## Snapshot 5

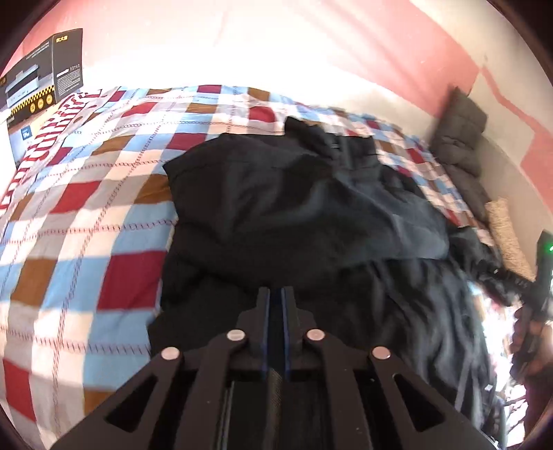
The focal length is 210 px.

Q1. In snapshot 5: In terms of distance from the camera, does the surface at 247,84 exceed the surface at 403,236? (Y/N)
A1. Y

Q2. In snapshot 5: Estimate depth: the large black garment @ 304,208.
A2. 22.8 cm

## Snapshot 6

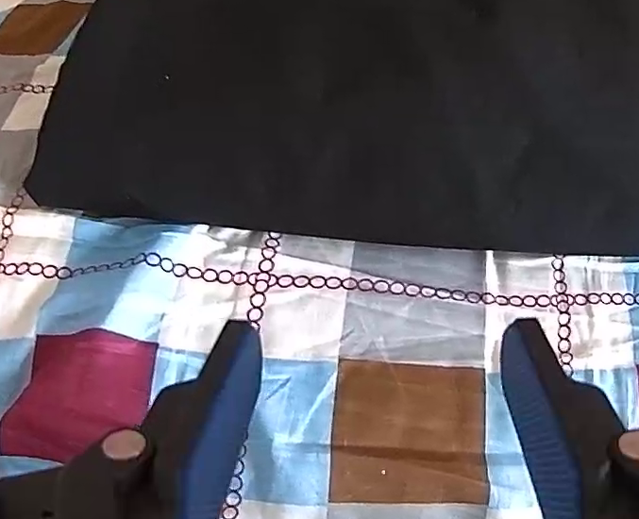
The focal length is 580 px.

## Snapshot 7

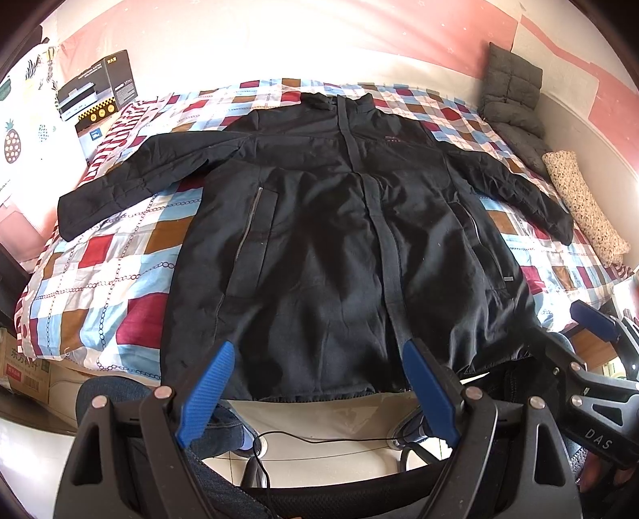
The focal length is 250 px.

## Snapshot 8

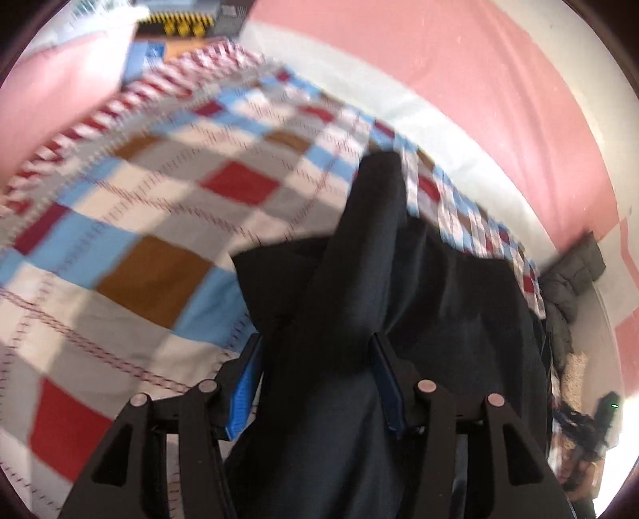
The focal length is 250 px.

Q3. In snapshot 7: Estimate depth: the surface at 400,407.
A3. 56.4 cm

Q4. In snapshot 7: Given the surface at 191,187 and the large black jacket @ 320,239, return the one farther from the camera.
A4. the surface at 191,187

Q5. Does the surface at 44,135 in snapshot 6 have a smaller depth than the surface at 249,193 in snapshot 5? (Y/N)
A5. N

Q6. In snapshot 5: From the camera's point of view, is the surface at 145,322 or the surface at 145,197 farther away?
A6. the surface at 145,197

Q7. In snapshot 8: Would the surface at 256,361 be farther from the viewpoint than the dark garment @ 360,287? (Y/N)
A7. N

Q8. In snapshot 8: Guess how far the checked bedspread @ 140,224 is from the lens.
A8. 16.7 cm

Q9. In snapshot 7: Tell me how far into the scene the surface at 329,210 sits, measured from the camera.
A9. 32.9 cm

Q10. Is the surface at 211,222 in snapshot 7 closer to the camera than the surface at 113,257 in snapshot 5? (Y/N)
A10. N

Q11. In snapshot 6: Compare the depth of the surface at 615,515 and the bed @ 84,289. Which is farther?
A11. the bed @ 84,289

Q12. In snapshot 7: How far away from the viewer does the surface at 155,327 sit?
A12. 23.5 cm

